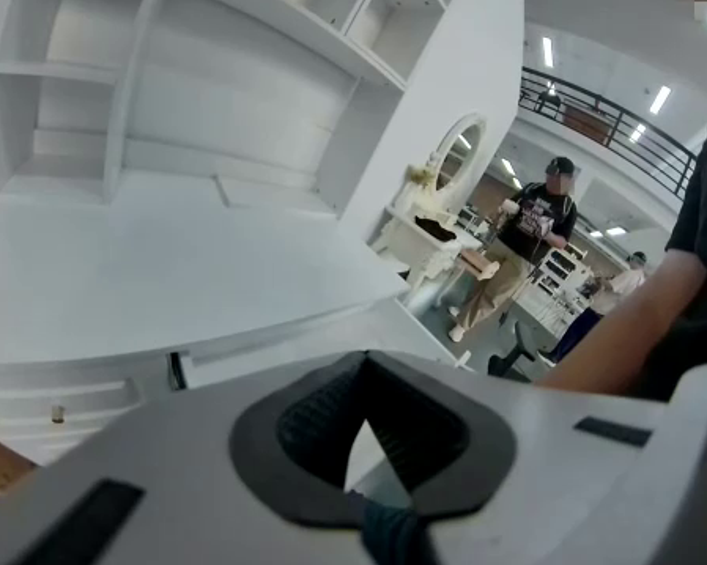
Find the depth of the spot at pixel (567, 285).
392.5 centimetres
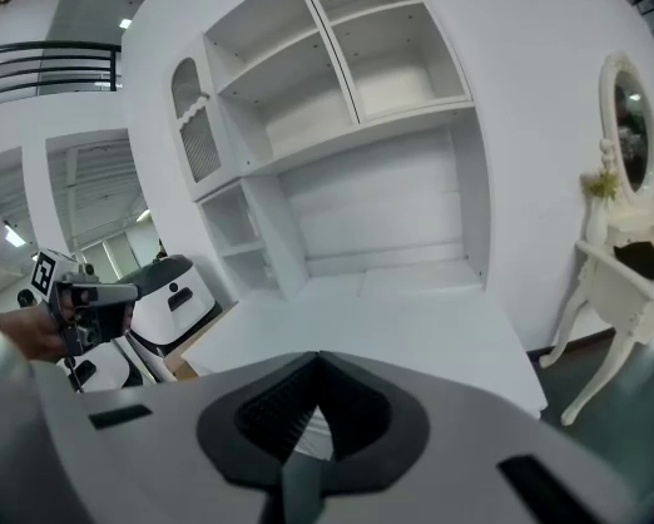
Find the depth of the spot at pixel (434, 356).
35.7 centimetres
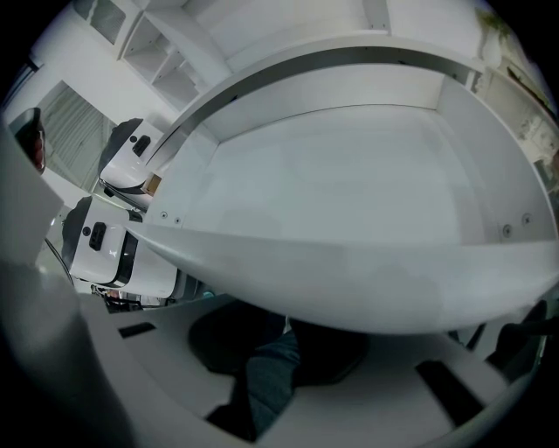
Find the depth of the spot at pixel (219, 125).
26.8 centimetres
